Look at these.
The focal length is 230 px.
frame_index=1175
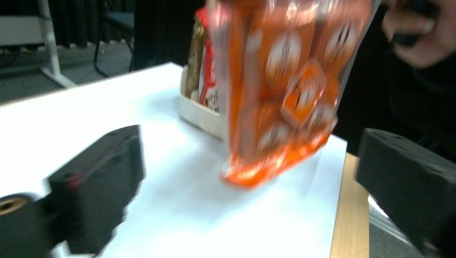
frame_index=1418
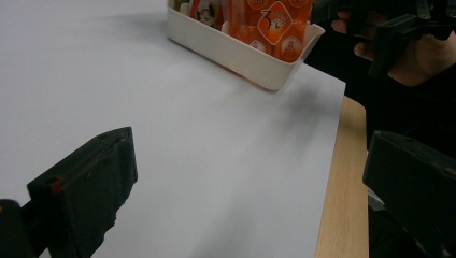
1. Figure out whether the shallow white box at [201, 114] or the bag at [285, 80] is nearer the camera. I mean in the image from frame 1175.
bag
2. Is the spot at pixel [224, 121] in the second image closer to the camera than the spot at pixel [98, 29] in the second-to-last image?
yes
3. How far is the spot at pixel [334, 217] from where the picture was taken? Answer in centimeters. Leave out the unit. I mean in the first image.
33.2
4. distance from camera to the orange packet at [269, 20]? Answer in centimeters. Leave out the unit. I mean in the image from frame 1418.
33.0
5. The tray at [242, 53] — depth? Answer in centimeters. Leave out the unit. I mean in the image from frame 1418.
33.2
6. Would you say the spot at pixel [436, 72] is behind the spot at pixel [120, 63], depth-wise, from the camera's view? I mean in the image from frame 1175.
no
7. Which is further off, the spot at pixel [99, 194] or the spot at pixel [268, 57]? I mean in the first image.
spot at pixel [268, 57]
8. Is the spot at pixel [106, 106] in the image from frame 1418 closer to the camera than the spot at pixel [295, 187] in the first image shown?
yes
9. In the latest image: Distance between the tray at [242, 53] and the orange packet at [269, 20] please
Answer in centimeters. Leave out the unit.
5.9
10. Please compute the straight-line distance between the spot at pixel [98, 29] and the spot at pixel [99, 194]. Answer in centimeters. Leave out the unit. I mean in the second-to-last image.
252.5
